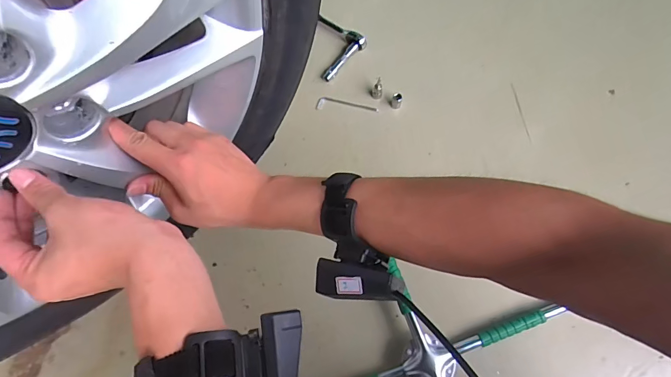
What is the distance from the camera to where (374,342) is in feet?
1.826

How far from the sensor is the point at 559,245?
0.239 meters

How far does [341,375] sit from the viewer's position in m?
0.551

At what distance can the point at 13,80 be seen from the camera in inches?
9.23

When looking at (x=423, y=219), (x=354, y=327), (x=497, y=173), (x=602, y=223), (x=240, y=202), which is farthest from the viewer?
(x=497, y=173)

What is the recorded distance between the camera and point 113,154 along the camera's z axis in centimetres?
32.7

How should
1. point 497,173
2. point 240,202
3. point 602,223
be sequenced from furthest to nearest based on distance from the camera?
point 497,173, point 240,202, point 602,223

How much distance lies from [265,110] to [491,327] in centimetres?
41.1

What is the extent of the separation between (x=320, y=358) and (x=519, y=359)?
274 millimetres

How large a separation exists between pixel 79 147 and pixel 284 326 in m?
0.207

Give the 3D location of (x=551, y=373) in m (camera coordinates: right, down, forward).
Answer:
(0.292, 0.250, 0.532)

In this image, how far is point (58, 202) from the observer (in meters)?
0.265

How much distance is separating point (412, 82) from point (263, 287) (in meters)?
0.432

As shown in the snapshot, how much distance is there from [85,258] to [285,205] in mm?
150

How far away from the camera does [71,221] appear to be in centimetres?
25.3

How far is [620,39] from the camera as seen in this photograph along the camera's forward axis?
2.592 ft

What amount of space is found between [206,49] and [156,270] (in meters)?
0.184

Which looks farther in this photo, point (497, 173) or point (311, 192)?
point (497, 173)

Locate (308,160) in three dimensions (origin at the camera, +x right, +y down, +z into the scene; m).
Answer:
(-0.046, -0.048, 0.667)

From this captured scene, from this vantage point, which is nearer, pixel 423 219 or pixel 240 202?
pixel 423 219

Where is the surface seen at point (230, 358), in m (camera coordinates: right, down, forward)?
(-0.065, 0.105, 0.243)

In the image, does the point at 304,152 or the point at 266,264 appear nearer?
the point at 266,264

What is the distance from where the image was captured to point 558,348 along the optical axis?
0.543m
